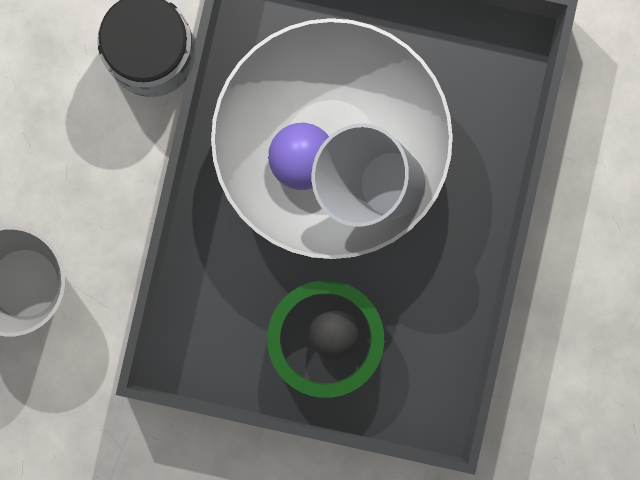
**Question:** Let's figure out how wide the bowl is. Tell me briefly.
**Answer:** I'd say 0.20 metres.

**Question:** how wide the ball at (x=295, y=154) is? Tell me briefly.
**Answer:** Looks like 0.04 metres.

